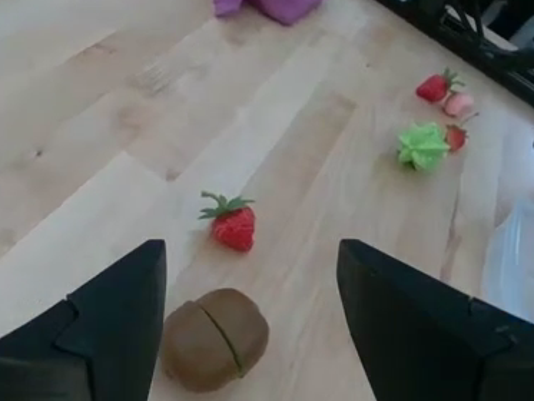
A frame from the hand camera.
Q: How much farther forward along the tool axis is the red toy strawberry seen at (234,215) than the fingertips (metres)? A rough figure will do.
A: 0.21 meters in the pointing direction.
